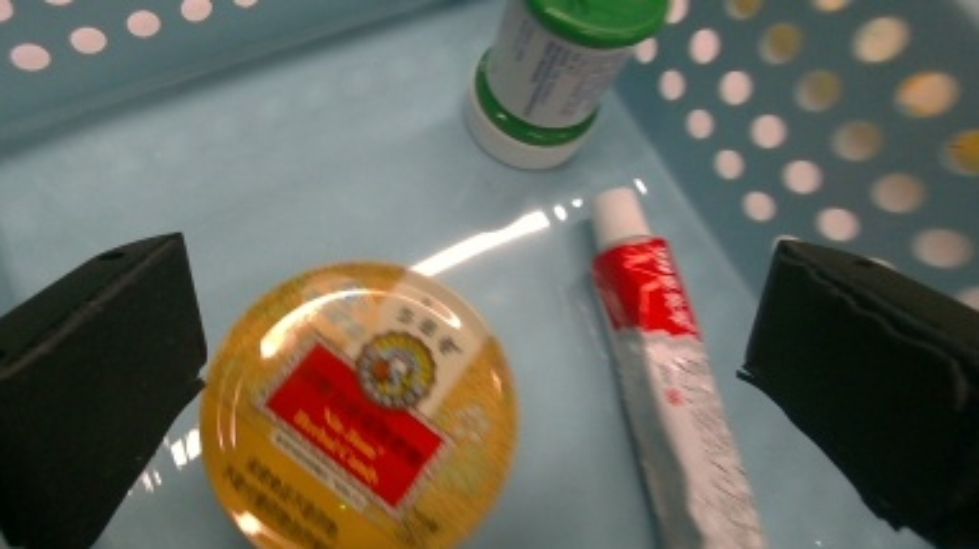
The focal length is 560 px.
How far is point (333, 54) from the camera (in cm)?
18.1
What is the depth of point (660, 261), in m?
0.146
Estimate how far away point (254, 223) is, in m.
0.159
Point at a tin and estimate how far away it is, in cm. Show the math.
Location: (359, 422)
Edges: (200, 422), (515, 422)
Size in pixels = 515 − 200 = 315 px
Physical size ≈ 6.9 cm
Distance = focal length × physical size / size in pixels = 560 × 6.9 / 315 = 12.3 cm
